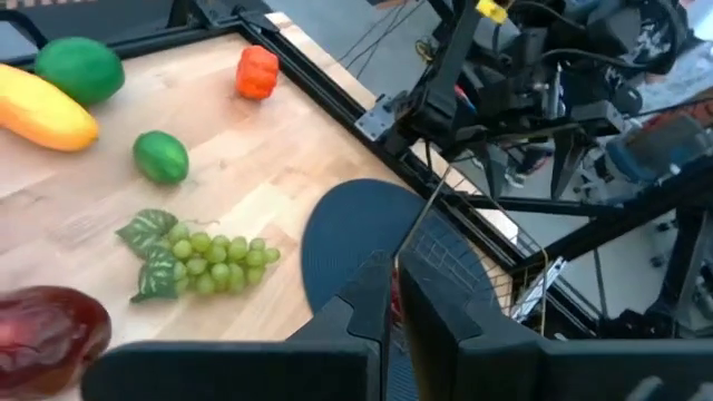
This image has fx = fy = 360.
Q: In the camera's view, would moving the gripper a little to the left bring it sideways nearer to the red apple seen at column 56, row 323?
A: yes
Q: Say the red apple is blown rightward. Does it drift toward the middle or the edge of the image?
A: the middle
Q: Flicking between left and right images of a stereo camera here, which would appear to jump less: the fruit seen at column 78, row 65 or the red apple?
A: the fruit
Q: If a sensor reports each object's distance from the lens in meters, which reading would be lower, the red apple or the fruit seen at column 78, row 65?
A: the red apple
